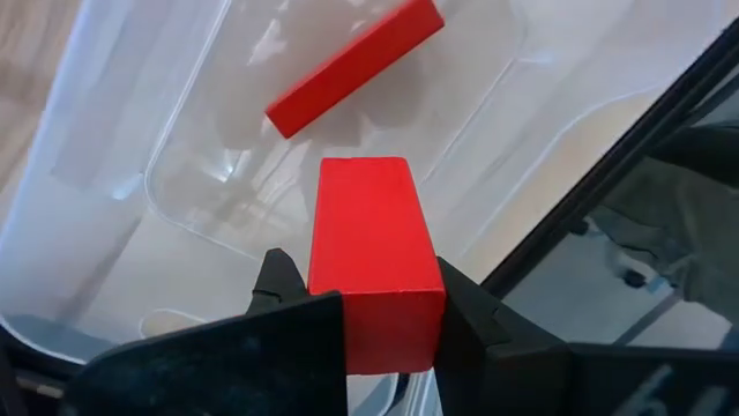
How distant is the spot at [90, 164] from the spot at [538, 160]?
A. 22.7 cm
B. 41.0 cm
A.
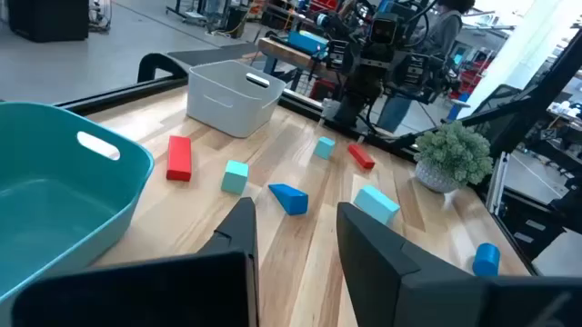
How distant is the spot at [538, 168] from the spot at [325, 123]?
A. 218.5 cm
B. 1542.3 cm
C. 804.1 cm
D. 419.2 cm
D.
